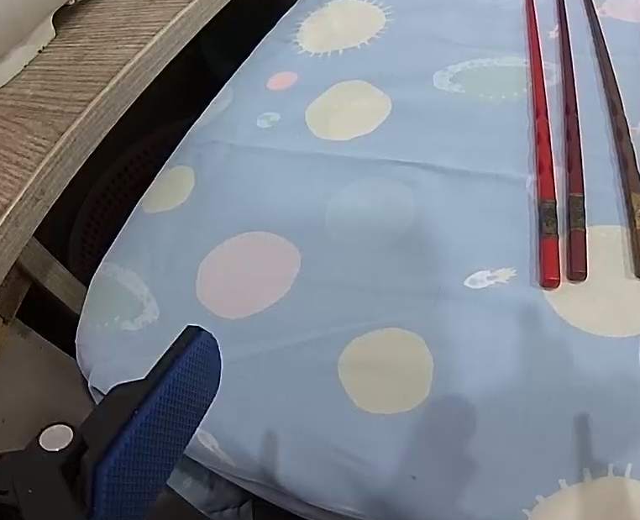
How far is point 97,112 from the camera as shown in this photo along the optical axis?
9.15 inches

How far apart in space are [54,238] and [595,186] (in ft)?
1.848

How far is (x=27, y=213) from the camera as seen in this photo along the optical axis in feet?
0.691

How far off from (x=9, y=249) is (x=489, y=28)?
291mm

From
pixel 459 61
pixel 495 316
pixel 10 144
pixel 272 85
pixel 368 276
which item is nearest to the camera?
pixel 495 316

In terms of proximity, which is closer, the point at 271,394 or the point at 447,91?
the point at 271,394

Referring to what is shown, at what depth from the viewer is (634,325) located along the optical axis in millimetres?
162

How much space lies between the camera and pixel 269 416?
19.0 centimetres

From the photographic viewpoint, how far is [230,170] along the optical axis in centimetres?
27.1

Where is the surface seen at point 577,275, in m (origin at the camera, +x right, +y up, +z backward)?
(0.096, -0.008, -0.179)

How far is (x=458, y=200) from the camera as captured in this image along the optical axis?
0.218 m

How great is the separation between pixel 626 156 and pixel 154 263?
23.0cm

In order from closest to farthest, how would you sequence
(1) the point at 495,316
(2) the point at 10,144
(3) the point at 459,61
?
(1) the point at 495,316 → (2) the point at 10,144 → (3) the point at 459,61

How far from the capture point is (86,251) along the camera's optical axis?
571 mm

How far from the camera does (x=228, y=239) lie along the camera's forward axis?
0.244m

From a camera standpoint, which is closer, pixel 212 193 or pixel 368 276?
pixel 368 276

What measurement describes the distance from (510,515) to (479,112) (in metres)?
0.188

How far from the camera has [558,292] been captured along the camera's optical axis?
18.1cm

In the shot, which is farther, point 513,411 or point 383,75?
point 383,75

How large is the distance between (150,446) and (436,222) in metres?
0.159

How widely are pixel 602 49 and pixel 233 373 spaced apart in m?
0.254

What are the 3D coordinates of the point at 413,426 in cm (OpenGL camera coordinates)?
(3.0, -5.8, -17.1)

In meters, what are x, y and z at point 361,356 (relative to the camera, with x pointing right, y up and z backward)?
(0.015, -0.036, -0.191)
